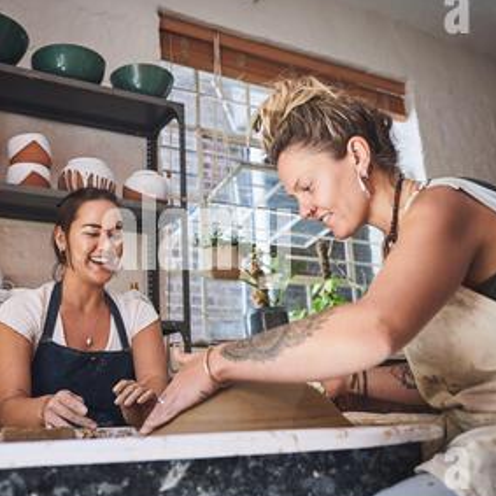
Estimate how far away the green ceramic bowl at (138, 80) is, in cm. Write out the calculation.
Edge pixels: (111, 72), (173, 85)
Physical size ≈ 25.7 cm
Size in the image = √((173 − 111)² + (85 − 72)²) = 63 px
Focal length ≈ 560 px
Distance from the camera = focal length × physical size ÷ size in the image = 560 × 25.7 ÷ 63 = 228.4 cm
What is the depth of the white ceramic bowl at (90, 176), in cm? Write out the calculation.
Edge pixels: (58, 176), (114, 176)
Physical size ≈ 21.0 cm
Size in the image = 114 − 58 = 56 px
Distance from the camera = focal length × physical size ÷ size in the image = 560 × 21.0 ÷ 56 = 210.0 cm
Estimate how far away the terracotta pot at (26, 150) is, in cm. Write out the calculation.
Edge pixels: (6, 150), (51, 150)
Physical size ≈ 16.7 cm
Size in the image = 51 − 6 = 45 px
Distance from the camera = focal length × physical size ÷ size in the image = 560 × 16.7 ÷ 45 = 207.8 cm
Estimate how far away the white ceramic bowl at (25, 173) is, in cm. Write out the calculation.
Edge pixels: (6, 172), (51, 177)
Physical size ≈ 16.5 cm
Size in the image = √((51 − 6)² + (177 − 172)²) = 45 px
Distance from the camera = focal length × physical size ÷ size in the image = 560 × 16.5 ÷ 45 = 205.3 cm
